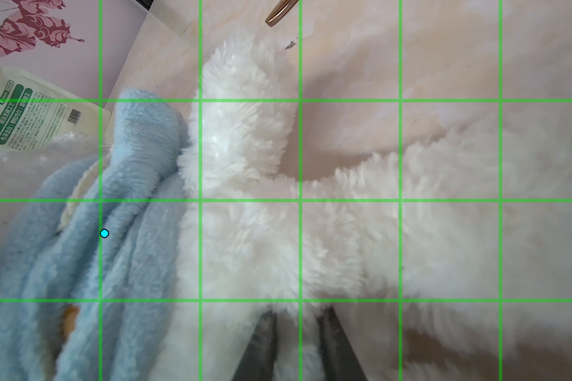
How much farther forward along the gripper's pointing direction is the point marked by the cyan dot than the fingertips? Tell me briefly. Looks like 2 centimetres.
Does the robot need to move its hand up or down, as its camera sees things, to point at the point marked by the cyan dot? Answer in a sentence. That's a move up.
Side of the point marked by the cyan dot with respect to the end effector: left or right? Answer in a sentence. Pretty sure it's left.
